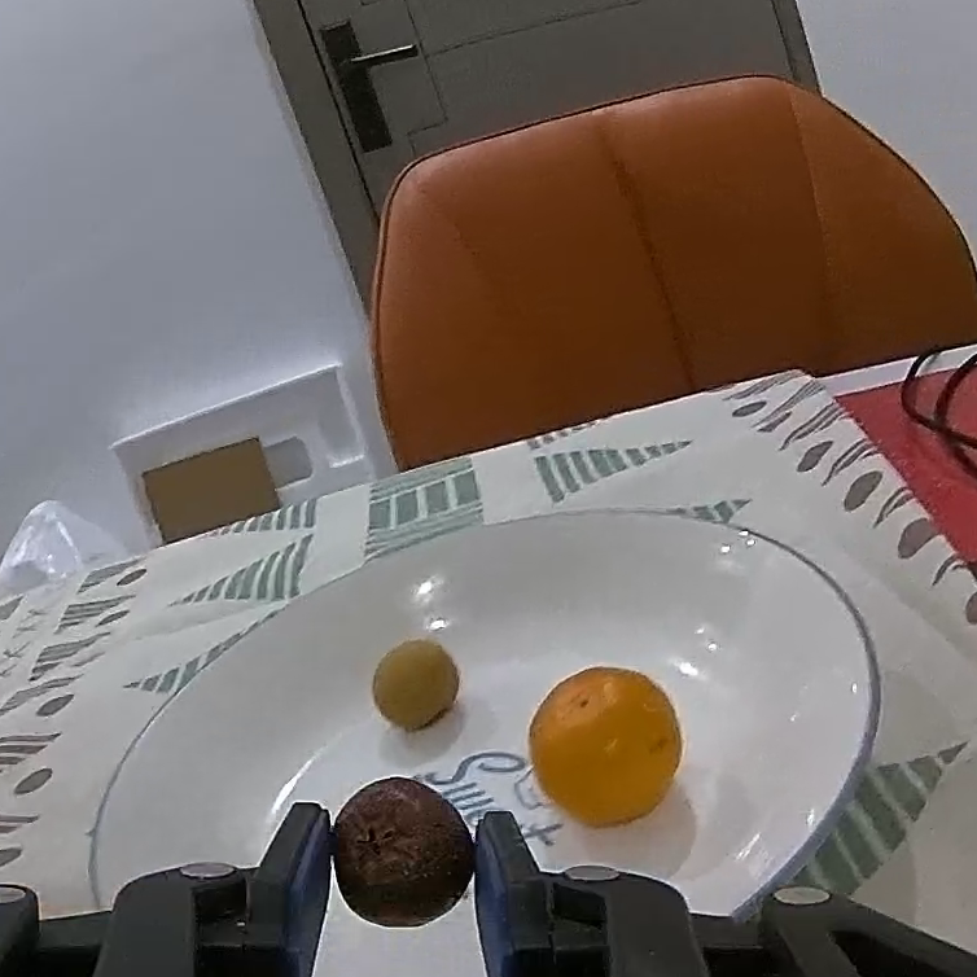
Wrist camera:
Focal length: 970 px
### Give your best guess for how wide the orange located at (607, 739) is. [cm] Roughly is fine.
4 cm

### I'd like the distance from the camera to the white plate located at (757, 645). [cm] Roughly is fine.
25 cm

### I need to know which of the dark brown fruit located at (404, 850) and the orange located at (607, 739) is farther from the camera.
the orange

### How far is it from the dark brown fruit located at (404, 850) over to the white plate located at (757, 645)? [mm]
156 mm

